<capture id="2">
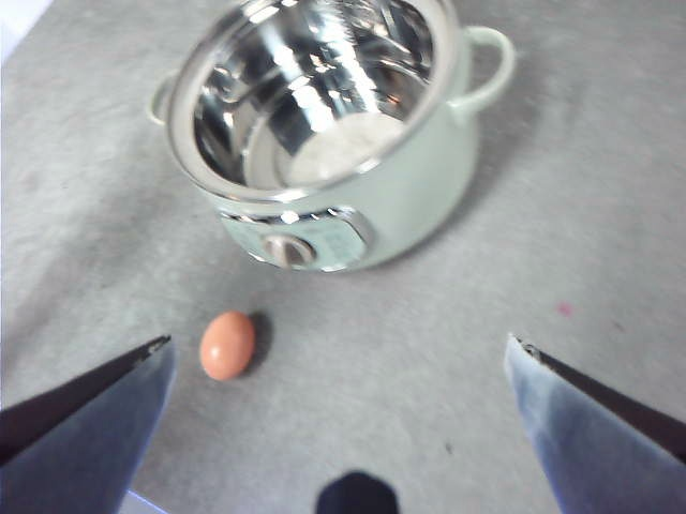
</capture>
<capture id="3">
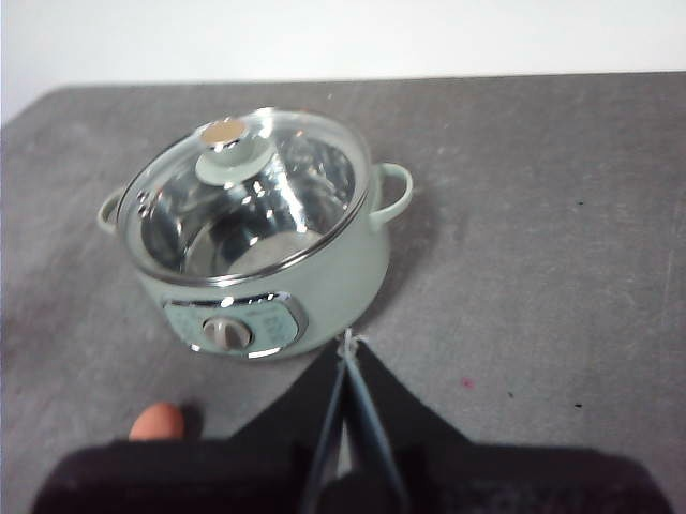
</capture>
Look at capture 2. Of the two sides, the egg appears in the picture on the left.
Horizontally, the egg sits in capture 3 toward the left.
